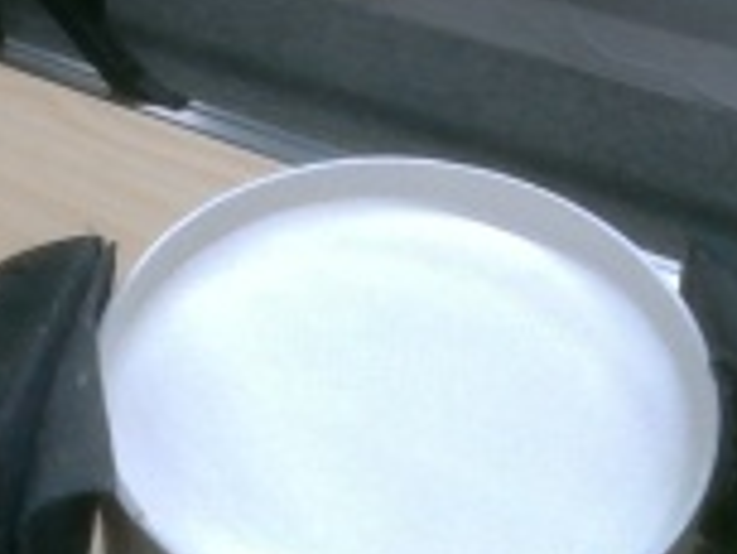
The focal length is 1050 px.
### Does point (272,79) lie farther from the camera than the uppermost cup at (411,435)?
Yes.

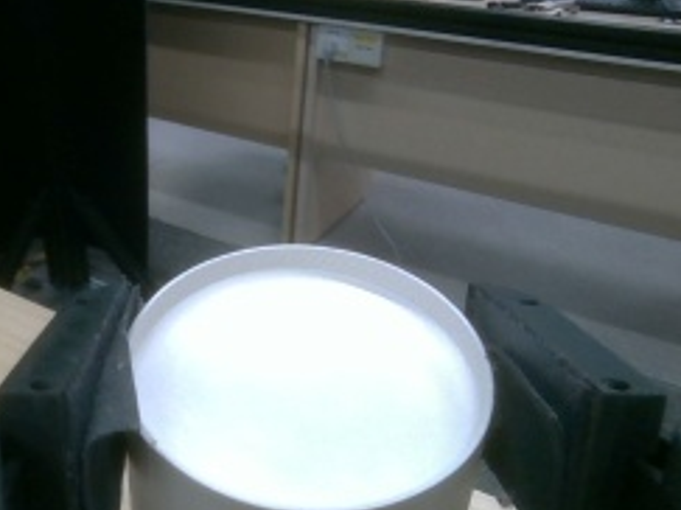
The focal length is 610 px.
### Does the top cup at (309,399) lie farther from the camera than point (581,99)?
No.

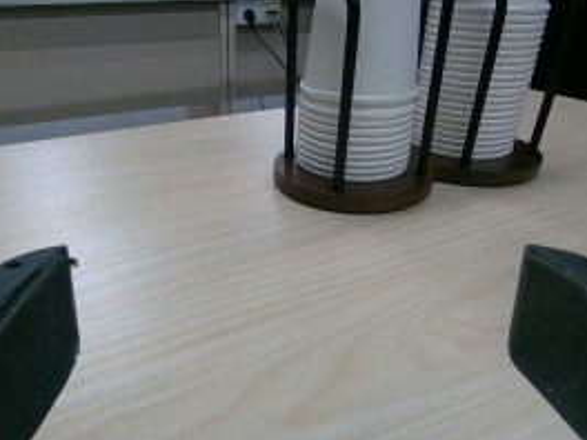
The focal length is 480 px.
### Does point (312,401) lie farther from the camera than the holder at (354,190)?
No.

